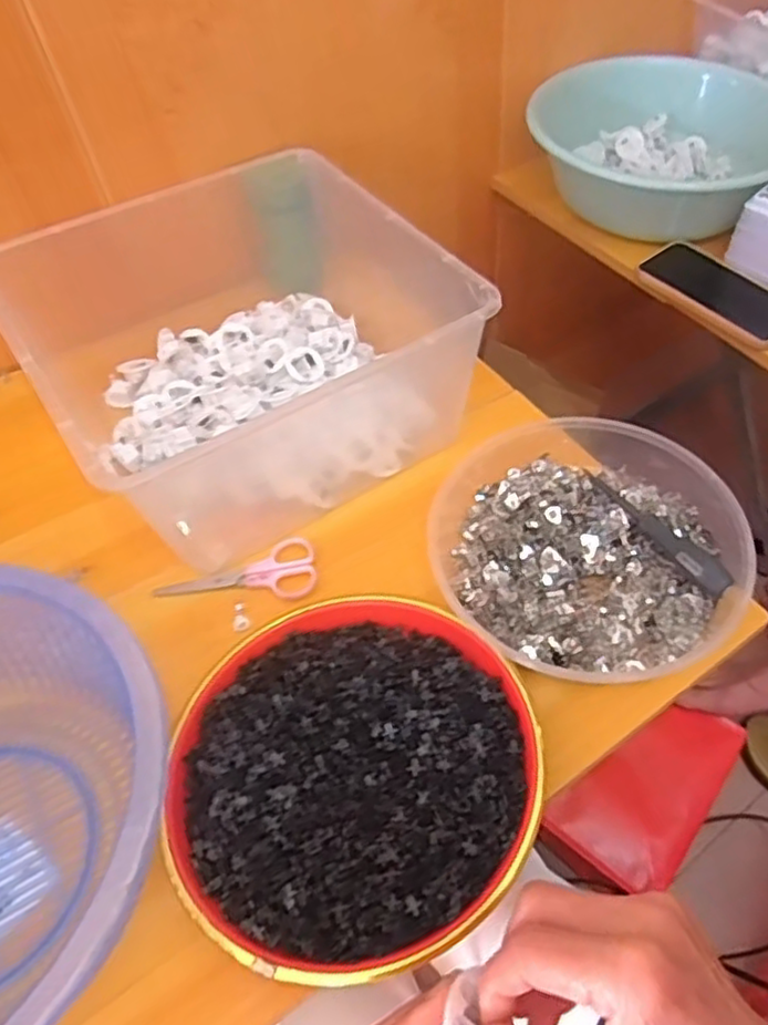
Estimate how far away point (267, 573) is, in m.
0.54
